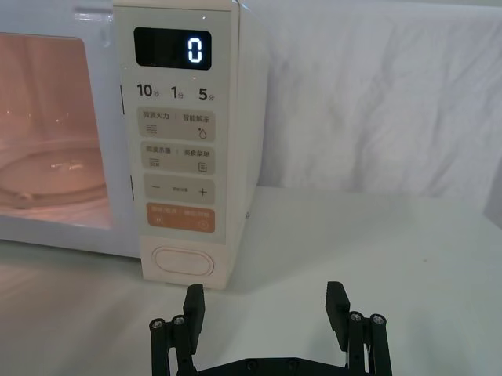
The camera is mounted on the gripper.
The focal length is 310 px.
<question>From this photo, how wide is the display?</question>
<answer>around 2.4 cm</answer>
<question>Before I go further, how long is the display?</question>
<answer>around 5.2 cm</answer>
<question>Please, the length of the button?</question>
<answer>around 5.7 cm</answer>
